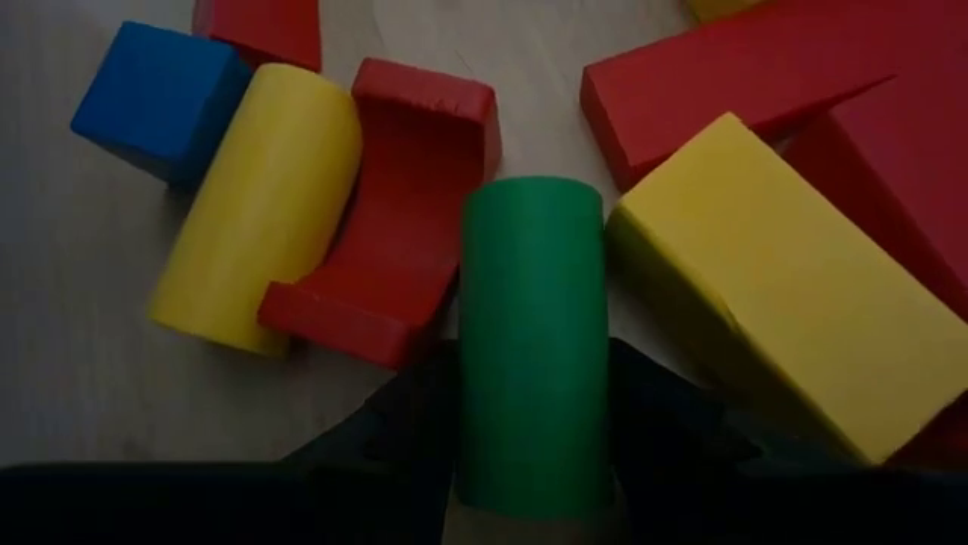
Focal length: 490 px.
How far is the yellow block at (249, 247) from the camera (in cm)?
9.4
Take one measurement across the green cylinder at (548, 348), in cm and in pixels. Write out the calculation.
Actual span ≈ 2.6 cm
Opposite edges: (462, 348), (607, 348)
Apparent span = 607 − 462 = 145 px
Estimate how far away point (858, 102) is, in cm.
9.3
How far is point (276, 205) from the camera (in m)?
0.092
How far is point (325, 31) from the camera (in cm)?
12.1
